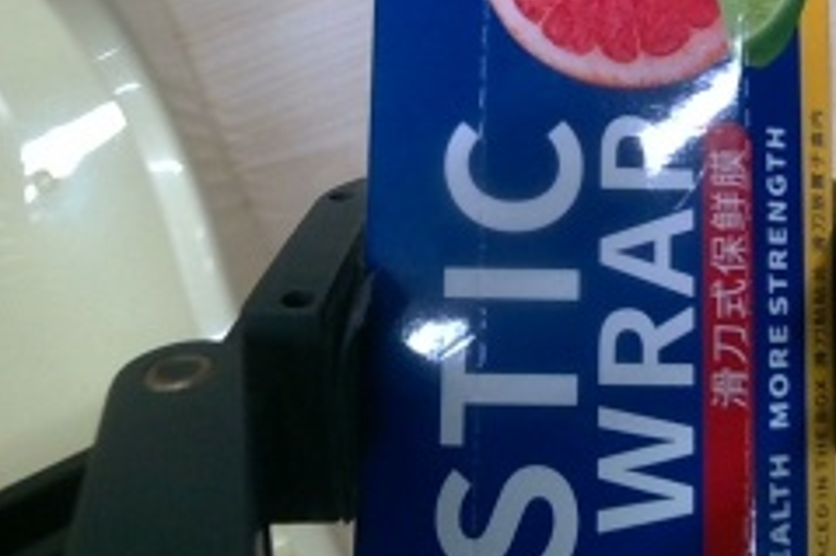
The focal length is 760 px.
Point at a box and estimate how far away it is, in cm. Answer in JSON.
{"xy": [596, 197], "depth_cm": 8.3}
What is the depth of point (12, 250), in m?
0.305
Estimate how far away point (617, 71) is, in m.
0.084
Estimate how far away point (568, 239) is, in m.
0.083
